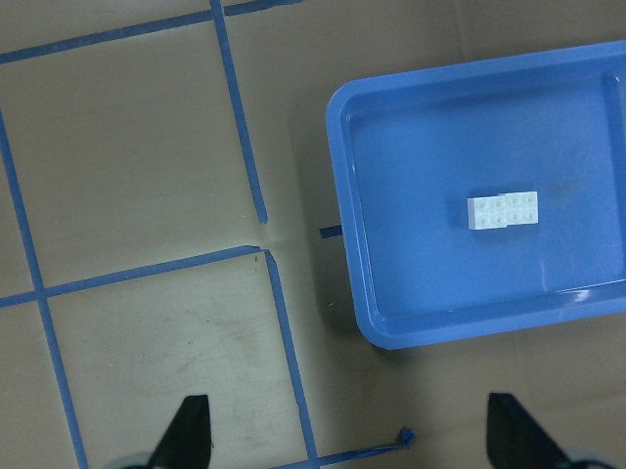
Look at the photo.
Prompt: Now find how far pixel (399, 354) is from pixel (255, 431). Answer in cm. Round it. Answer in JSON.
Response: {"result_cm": 17}

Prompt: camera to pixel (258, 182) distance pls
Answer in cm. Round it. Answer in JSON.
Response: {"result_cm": 47}

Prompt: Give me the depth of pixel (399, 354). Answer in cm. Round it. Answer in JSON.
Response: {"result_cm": 48}

